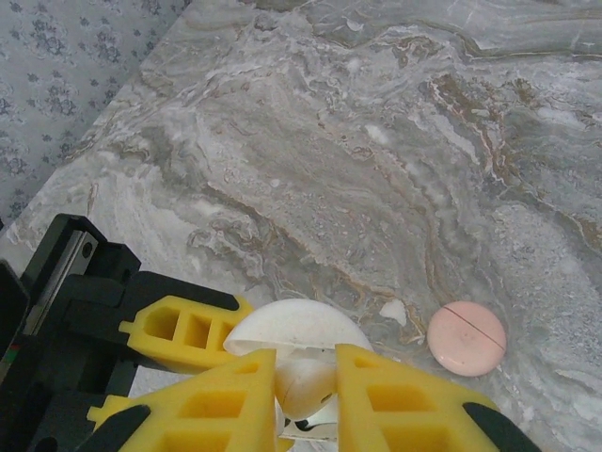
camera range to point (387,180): 34 cm
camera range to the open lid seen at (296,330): 11 cm
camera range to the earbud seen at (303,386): 9 cm
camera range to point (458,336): 25 cm
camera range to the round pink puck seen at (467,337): 24 cm
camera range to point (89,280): 12 cm
